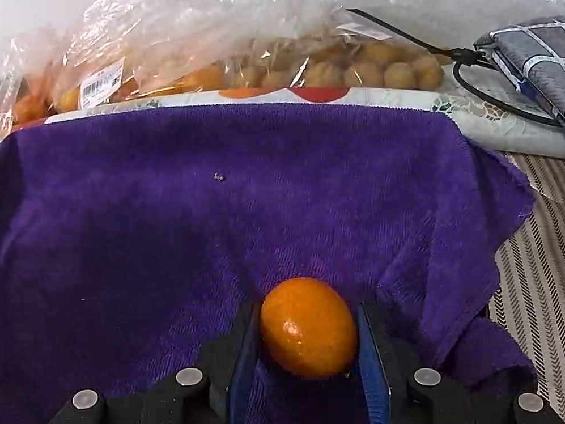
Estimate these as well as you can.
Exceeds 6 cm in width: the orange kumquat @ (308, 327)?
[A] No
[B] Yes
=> A
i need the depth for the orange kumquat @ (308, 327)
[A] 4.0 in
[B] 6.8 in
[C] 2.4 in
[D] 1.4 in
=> A
